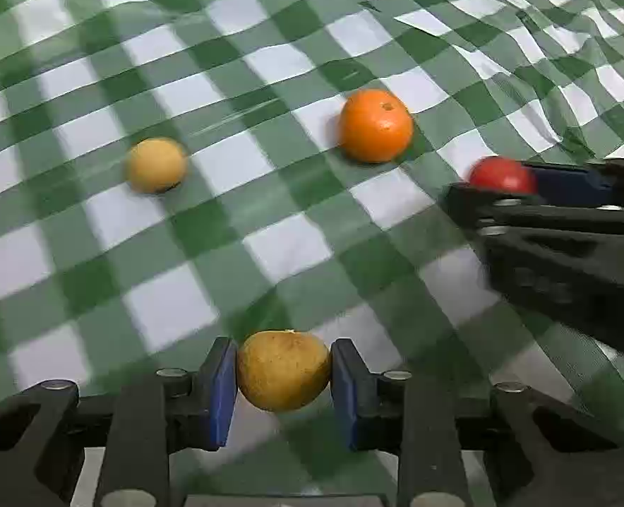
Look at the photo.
Of the spot at (378,412) and the spot at (52,432), the one in front from the camera's view is the spot at (52,432).
The spot at (63,255) sits 230 millimeters from the camera.
In this image, the depth of the spot at (491,165) is roughly 219 millimeters.
The straight-line distance between the spot at (63,255) and the spot at (52,432) is 176 millimeters.
The spot at (103,156) appears at a camera distance of 259 millimeters.
